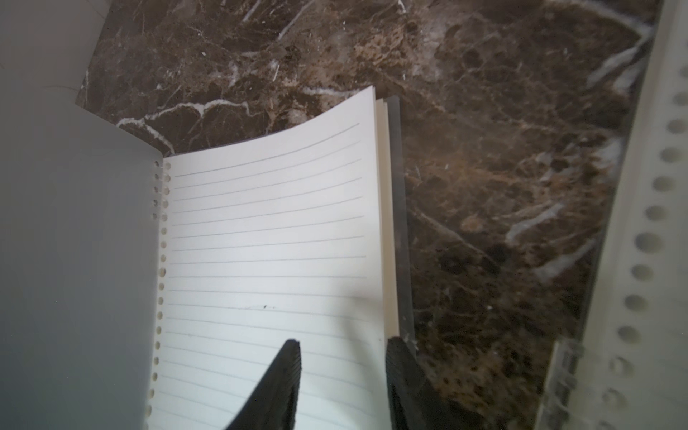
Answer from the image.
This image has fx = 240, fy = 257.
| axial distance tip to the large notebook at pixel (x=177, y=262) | 8.3 cm |
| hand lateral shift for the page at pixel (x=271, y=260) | left by 4.4 cm |
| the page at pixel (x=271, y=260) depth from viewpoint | 14.5 cm |
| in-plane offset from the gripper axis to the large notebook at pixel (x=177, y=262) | left by 12.5 cm; down by 2.3 cm |
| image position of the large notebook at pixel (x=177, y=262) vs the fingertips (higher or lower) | higher |
